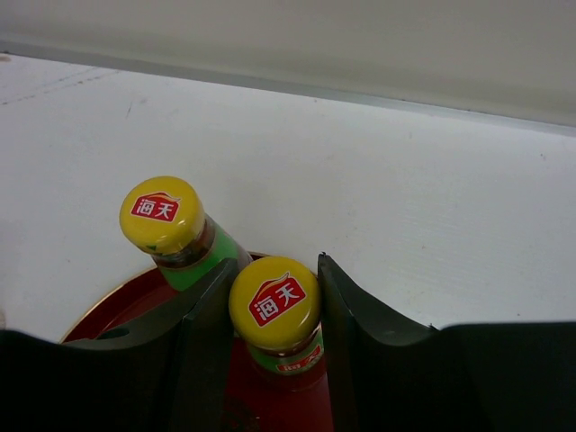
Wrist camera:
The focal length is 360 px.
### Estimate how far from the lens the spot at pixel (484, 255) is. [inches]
12.7 in.

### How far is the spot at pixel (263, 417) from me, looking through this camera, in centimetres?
27.4 cm.

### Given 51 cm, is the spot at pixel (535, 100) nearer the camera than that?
Yes.

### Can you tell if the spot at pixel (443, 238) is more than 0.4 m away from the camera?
No.

